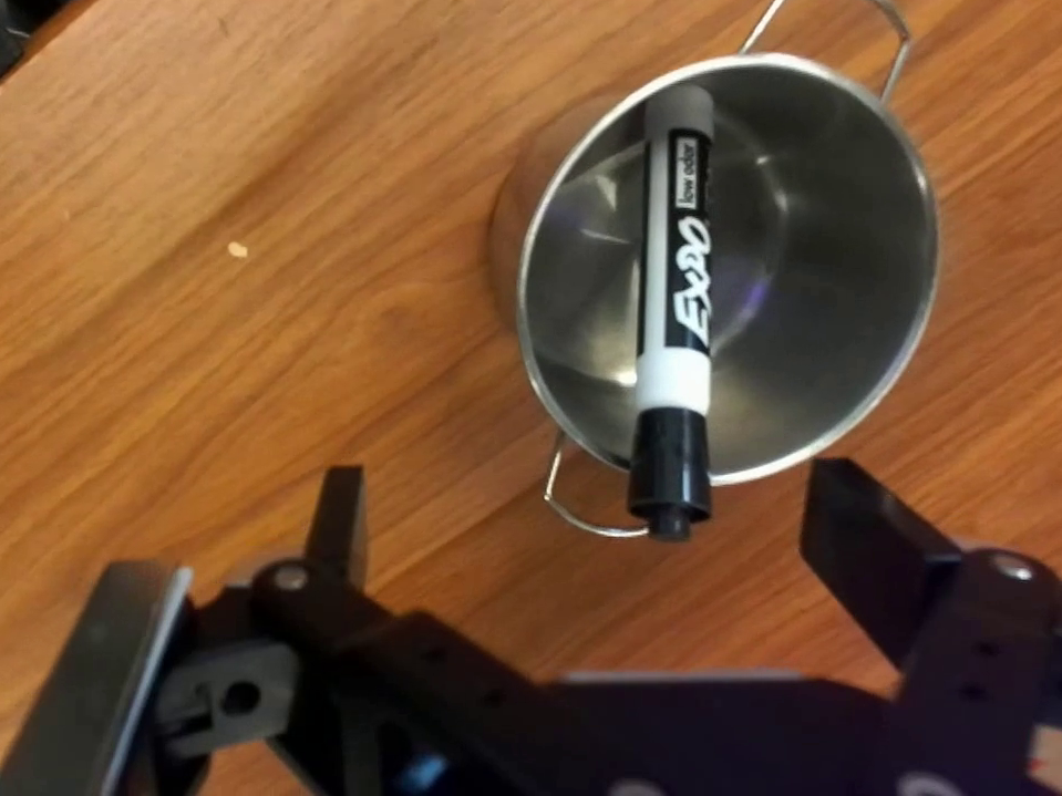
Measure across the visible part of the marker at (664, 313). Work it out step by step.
Real size ≈ 1.6 cm
Endpoints: (638, 313), (710, 313)
Apparent size = 710 − 638 = 72 px
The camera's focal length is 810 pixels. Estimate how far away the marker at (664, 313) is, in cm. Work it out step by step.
Distance = focal length × real size / apparent size = 810 × 1.6 / 72 = 18.0 cm
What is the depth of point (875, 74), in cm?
23.1
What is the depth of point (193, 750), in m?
0.10
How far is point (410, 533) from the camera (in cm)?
26.8
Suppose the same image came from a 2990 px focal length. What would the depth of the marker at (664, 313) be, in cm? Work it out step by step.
Distance = focal length × real size / apparent size = 2990 × 1.6 / 72 = 66.4 cm
